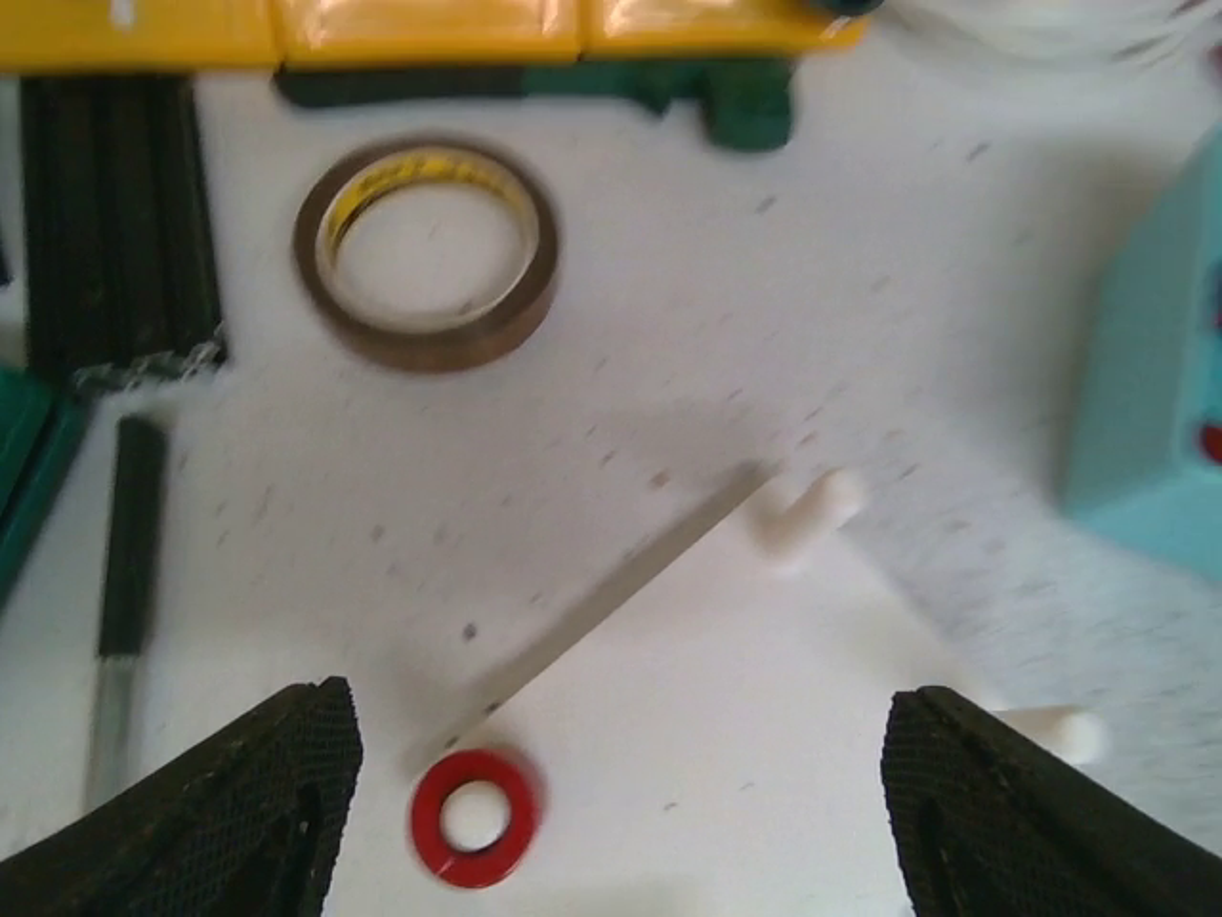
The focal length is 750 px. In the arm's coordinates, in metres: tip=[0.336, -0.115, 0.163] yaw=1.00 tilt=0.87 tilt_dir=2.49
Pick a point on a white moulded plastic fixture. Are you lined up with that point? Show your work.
White moulded plastic fixture: pixel (764, 726)
Going straight down, the gripper lands at: (592, 767)
Gap right in the image ~ 0.054 m
Gap up in the image ~ 0.012 m
Image right, in the arm's axes = (cos(yaw), sin(yaw)) = (cos(1.00), sin(1.00)) = (0.540, 0.841)
Image up, in the arm's axes = (-sin(yaw), cos(yaw)) = (-0.841, 0.540)
Move = gap right * image right + gap up * image up = 0.054 * (0.540, 0.841) + 0.012 * (-0.841, 0.540) = (0.019, 0.052) m
Target = tip + move = (0.336, -0.115) + (0.019, 0.052) = (0.355, -0.063) m
Length of the move = sqrt(0.019**2 + 0.052**2) = 0.055 m
Lined up (within 0.02 m)? 0.055 >= 0.02, so no
